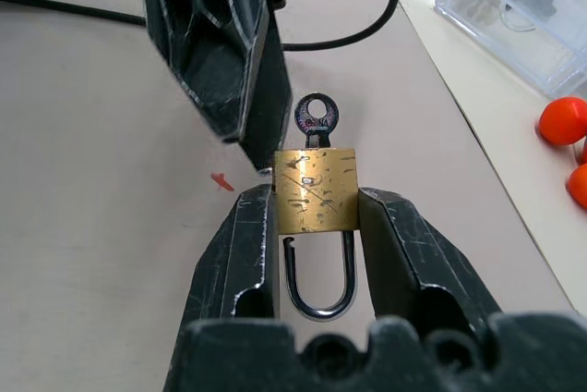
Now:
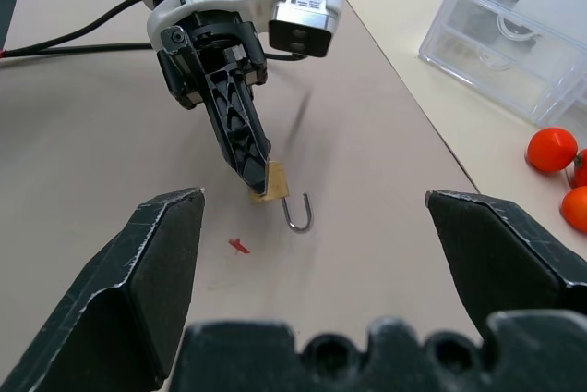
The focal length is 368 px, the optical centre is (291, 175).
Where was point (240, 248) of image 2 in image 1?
[223, 184]
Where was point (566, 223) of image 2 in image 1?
[571, 200]
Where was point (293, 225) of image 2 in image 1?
hidden
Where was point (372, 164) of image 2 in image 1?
[378, 112]
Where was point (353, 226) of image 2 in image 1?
hidden
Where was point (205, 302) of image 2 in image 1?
[179, 241]
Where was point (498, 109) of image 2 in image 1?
[512, 75]
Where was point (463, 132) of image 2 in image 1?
[475, 93]
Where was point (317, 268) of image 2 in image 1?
hidden
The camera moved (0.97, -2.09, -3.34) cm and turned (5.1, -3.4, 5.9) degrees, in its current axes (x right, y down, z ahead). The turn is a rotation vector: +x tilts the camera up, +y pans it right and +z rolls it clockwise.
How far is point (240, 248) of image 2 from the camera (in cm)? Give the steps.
In image 1: (223, 184)
Lens distortion: small
With the camera's turn undone = (223, 184) rotated by (-5.1, 3.4, -5.9) degrees = (248, 222)
Parallax in y = 222 - 248 = -26 px
Pixels from centre = 222 - 175 = 47 px
Depth = (focal length · move down - pixels from centre · move ahead) / parallax = (368 · (-2.09) - 47 · (-3.34)) / (-26) = (-769.12 - (-156.98)) / (-26) = -612.14 / (-26) = 23.5 cm
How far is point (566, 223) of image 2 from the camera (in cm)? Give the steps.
In image 1: (571, 200)
Lens distortion: small
With the camera's turn undone = (571, 200) rotated by (-5.1, 3.4, -5.9) degrees = (612, 203)
Parallax in x = 612 - 566 = 46 px
Pixels from centre = 612 - 291 = 321 px
Depth = (focal length · move right - pixels from centre · move ahead) / parallax = (368 · 0.97 - 321 · (-3.34)) / 46 = (356.96 - (-1072.14)) / 46 = 1429.1 / 46 = 31.1 cm
